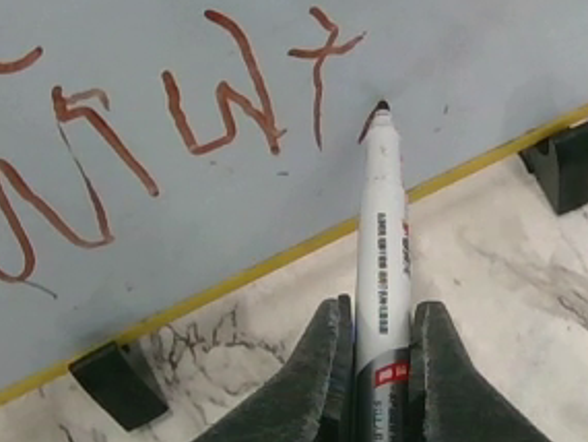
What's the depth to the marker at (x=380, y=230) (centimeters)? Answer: 15.5cm
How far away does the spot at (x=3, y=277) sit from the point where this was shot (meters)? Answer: 0.197m
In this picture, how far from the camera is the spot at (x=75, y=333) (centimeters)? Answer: 22.4cm
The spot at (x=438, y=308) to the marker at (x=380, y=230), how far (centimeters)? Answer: 2.3cm
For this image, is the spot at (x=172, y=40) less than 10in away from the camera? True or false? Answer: True
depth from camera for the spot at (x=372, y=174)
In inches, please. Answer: 6.6in
